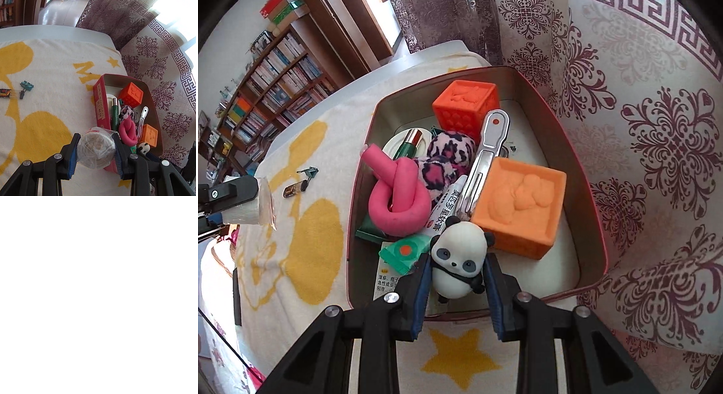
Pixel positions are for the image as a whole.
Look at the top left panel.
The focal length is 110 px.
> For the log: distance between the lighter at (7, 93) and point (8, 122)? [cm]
They're about 7.0 centimeters apart.
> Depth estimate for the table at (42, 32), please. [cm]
It's about 34.1 centimeters away.
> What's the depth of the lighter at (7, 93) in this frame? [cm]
Around 19.2 centimeters.
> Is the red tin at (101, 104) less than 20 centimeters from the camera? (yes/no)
no
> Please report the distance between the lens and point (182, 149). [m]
The depth is 0.244 meters.
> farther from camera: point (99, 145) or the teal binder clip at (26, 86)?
The farther one is the teal binder clip at (26, 86).
